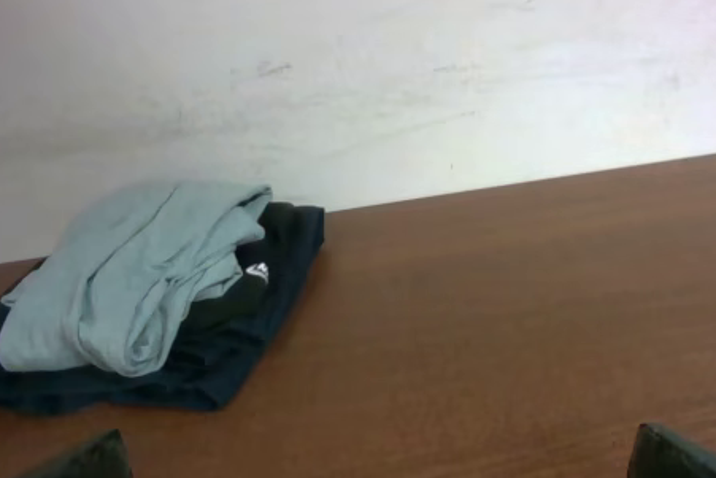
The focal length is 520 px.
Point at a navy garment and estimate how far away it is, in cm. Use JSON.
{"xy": [218, 348], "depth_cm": 37.0}
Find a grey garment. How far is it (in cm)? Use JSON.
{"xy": [140, 261], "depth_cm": 38.8}
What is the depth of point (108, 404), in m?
0.37
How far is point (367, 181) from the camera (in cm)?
61.4
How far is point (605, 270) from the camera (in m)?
0.44
